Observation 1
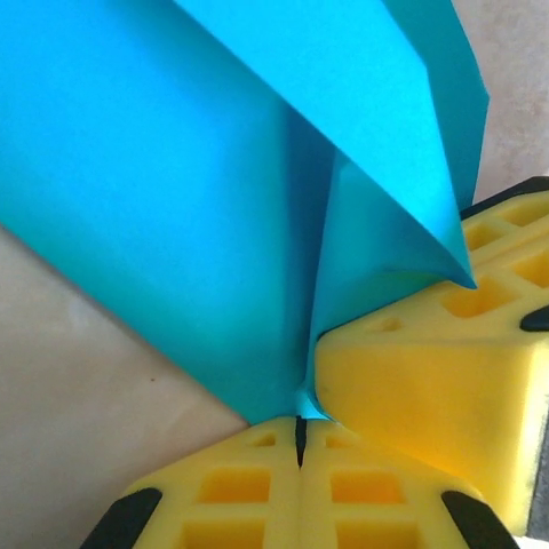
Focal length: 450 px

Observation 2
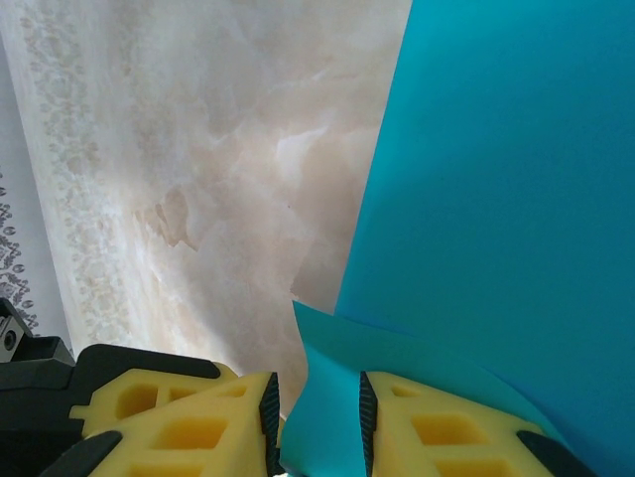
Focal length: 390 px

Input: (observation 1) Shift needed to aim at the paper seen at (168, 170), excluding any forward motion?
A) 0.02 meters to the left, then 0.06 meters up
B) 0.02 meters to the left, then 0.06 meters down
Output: A) 0.02 meters to the left, then 0.06 meters up
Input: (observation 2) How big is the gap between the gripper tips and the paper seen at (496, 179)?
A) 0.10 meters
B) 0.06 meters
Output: B) 0.06 meters
